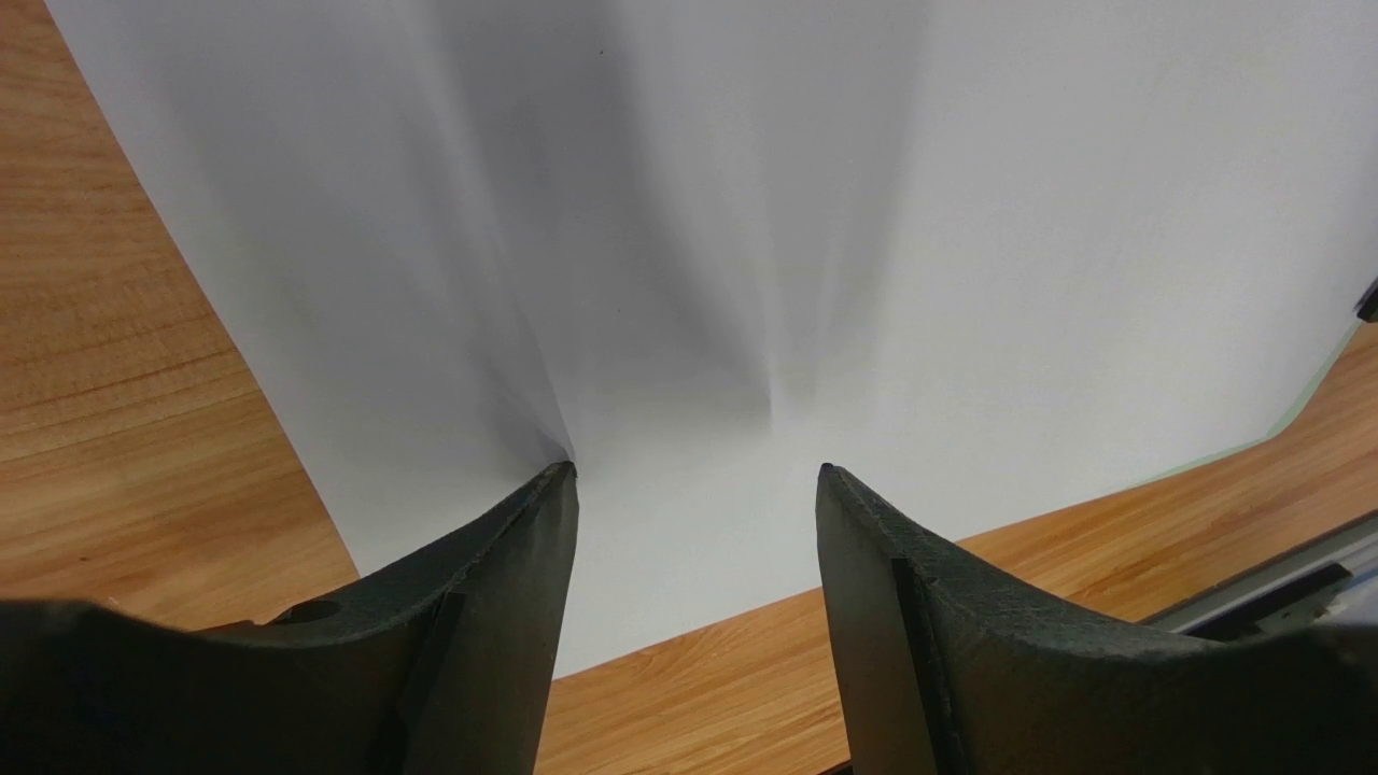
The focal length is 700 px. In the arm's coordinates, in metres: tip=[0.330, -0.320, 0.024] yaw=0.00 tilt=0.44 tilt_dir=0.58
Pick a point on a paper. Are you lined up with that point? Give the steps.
Paper: at (711, 243)
Going straight down, the gripper lands at: (677, 450)
Offset right in the image ≈ 0.006 m
Offset up in the image ≈ 0.051 m
Image right, in the arm's axes = (cos(yaw), sin(yaw)) = (cos(0.00), sin(0.00)) = (1.000, 0.000)
Image up, in the arm's axes = (-sin(yaw), cos(yaw)) = (0.000, 1.000)
Move = offset right · image right + offset up · image up = 0.006 · (1.000, 0.000) + 0.051 · (0.000, 1.000) = (0.006, 0.051) m
New position = tip + move = (0.330, -0.320) + (0.006, 0.051) = (0.336, -0.269) m
Distance to move = √(0.006² + 0.051²) = 0.051 m
Lined up (within 0.02 m)? 0.051 ≥ 0.02, so no
